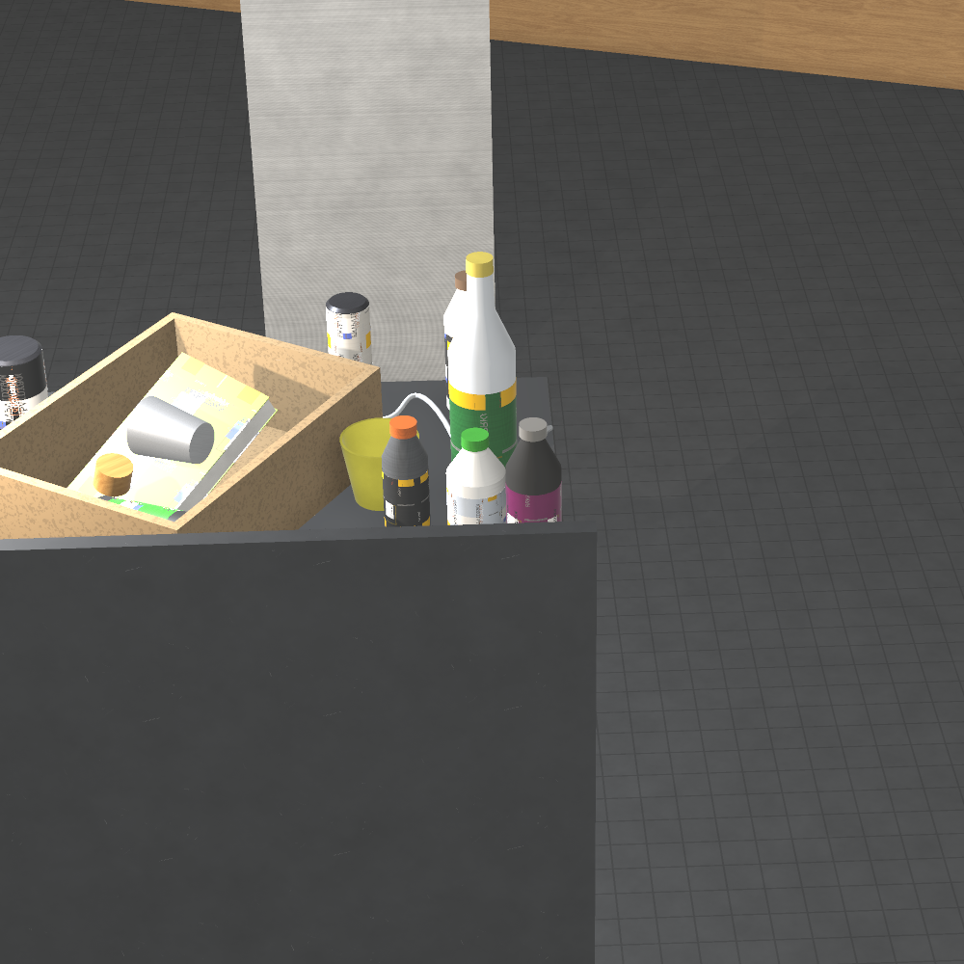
Tell me the distance between the camera and point (188, 310). Give it in cm. Answer in JSON.
Answer:
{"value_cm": 474}
I'd like the distance from the camera to the cylinder at pixel (113, 474). Give it in cm. Answer in JSON.
Answer:
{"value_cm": 263}
Compute the depth of the bottle at pixel (405, 476) in camera coordinates. Give it in cm. Answer in JSON.
Answer:
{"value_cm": 264}
Could you estimate how far point (543, 130) is from the camera (cm)? Answer in JSON.
Answer:
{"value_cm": 547}
Depth reading at point (387, 369) (cm)? Answer in JSON.
Answer:
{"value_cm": 445}
nearer the camera? point (383, 260) or point (120, 426)
Answer in JSON.
Answer:
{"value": "point (120, 426)"}
